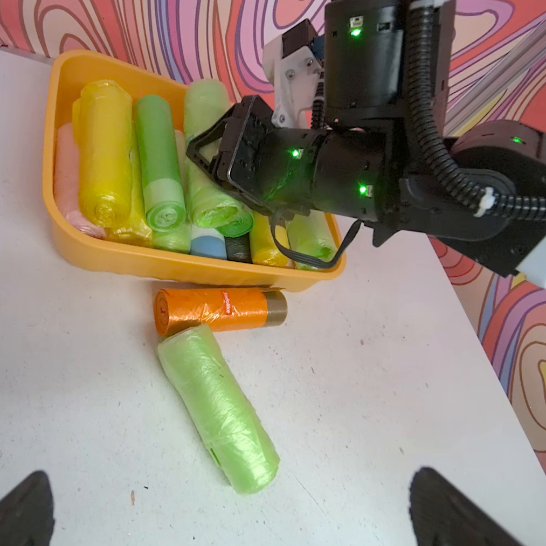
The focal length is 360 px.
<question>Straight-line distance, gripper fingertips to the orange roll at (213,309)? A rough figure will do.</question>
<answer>274 mm</answer>
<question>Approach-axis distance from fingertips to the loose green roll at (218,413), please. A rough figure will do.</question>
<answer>174 mm</answer>
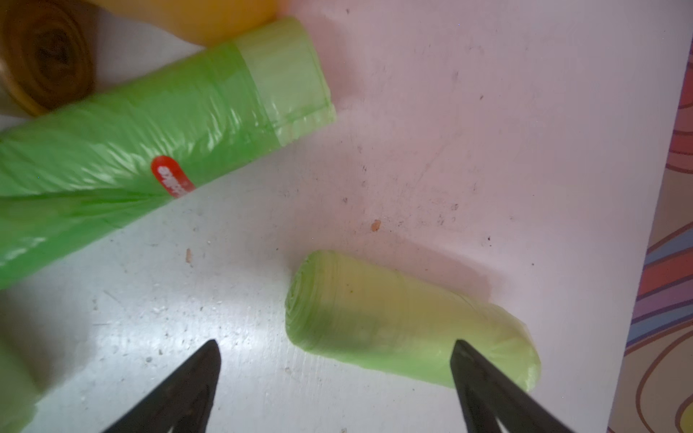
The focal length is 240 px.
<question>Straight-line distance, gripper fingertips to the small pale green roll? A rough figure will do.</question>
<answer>48 mm</answer>
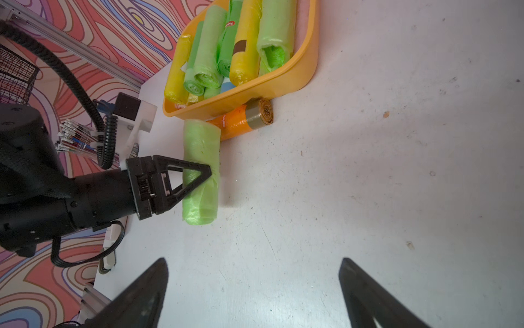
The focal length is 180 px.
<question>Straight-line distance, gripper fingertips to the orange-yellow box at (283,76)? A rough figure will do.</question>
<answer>236 mm</answer>
